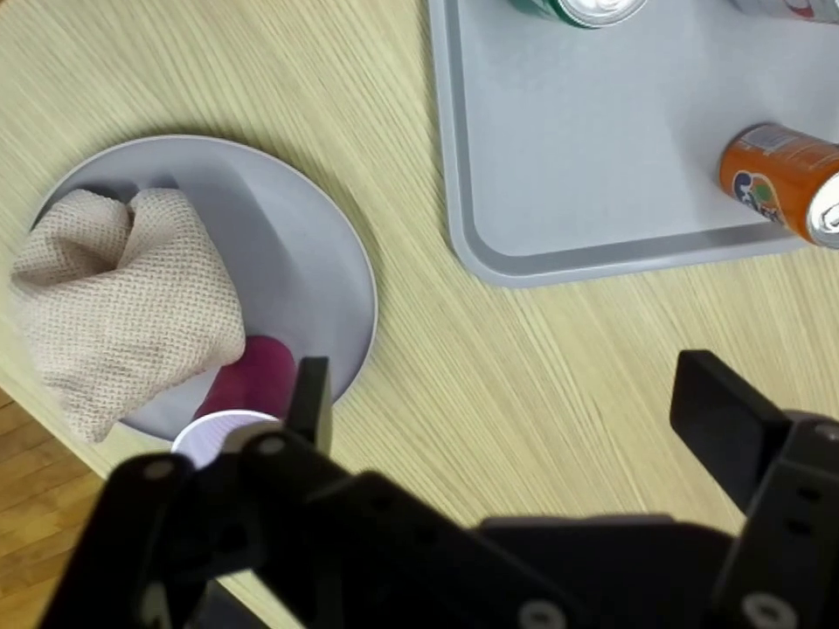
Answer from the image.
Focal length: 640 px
Q: The crumpled pale pink waffle-weave cloth at pixel (128,314) is how far from the small orange Fanta can at pixel (810,185) in millimeters? Number only.
A: 418
Q: From this photo, how wide is the crumpled pale pink waffle-weave cloth in millimeters? Number only.
A: 135
Q: Camera distance of the crumpled pale pink waffle-weave cloth in millimeters? Number only.
A: 405
Q: For the small orange Fanta can and the round grey plate, whose distance to the camera is larger?
A: round grey plate
